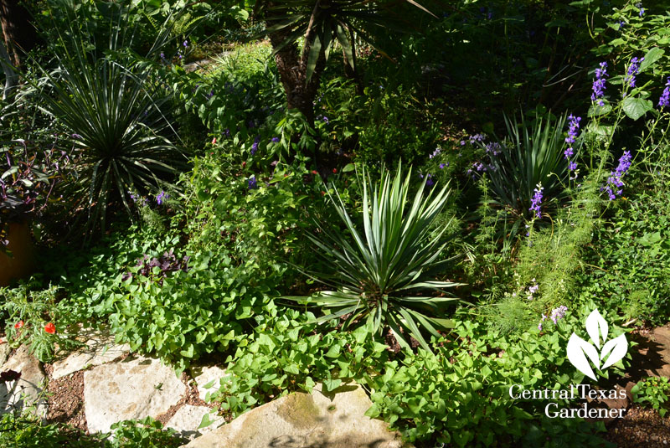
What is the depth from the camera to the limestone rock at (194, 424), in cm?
262.7
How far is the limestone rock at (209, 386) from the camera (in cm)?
288.3
